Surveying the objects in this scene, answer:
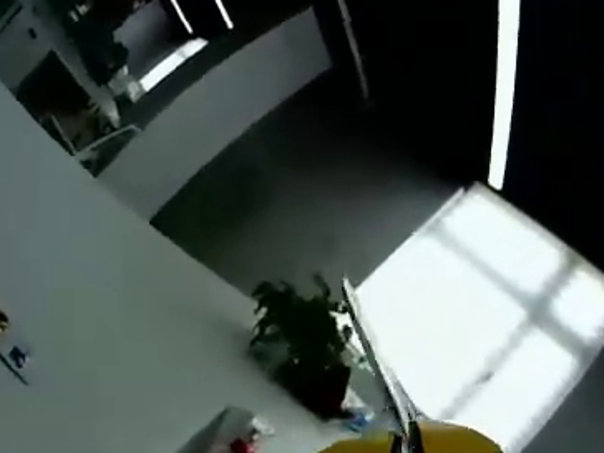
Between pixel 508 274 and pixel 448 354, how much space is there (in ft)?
2.643

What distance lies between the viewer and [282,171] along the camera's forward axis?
358.6 centimetres

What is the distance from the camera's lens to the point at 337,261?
9.614 feet

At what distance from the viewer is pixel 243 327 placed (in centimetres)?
129.4

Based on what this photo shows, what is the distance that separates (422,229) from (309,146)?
1516mm

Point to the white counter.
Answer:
(40,410)

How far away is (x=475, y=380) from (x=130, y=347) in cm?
232.3

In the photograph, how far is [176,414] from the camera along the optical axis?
50.5 cm

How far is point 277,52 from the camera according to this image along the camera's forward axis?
2.870 meters

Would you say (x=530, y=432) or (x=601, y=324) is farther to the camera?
(x=601, y=324)

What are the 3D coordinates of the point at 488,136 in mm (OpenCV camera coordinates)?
(1572, -823, 2685)

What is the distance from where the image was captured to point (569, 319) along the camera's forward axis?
1.993 metres

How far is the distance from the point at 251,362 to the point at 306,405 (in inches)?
9.79

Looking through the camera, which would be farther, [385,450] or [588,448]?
[588,448]

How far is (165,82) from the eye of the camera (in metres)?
2.888

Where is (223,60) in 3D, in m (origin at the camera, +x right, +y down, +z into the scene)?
(-0.724, -1.361, 2.664)

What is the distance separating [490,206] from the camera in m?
2.741

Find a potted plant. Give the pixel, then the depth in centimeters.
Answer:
[302,336], 109.9 centimeters

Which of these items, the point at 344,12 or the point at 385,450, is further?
the point at 344,12
